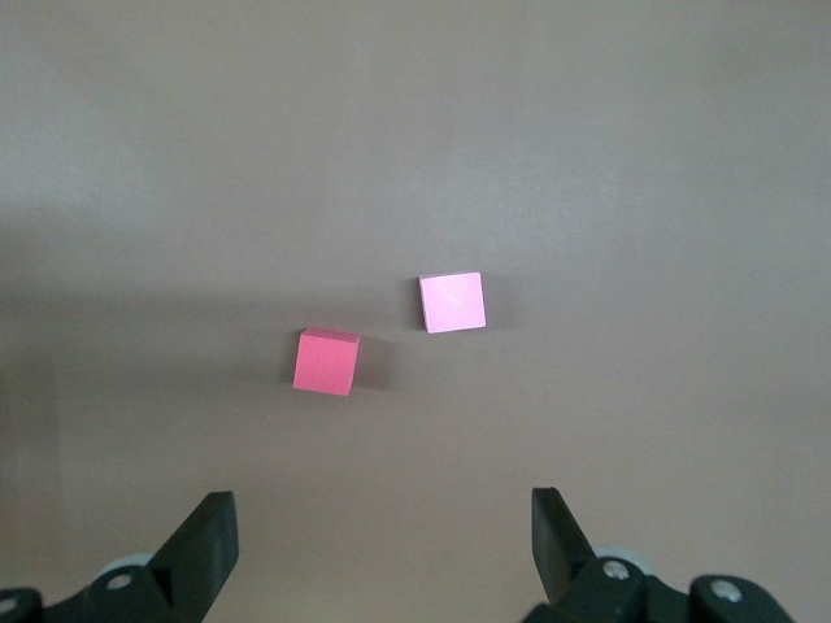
is the pink block at (x=327, y=353) thinner than 0.029 metres across
(Y/N)
=> N.
I'm curious how wide the small matte light pink cube at (x=451, y=297) is. Answer in m. Reply in plain English.
=> I'd estimate 0.062 metres.
Tell me the distance between the camera and the pink block at (x=327, y=353). Answer in m. Reply in plain English.
=> Somewhere near 0.537 metres.
Estimate, in the real 3D scene, the distance from the small matte light pink cube at (x=451, y=297) to the pink block at (x=327, y=353). Answer in m. Reply in plain English.
=> They're about 0.144 metres apart.
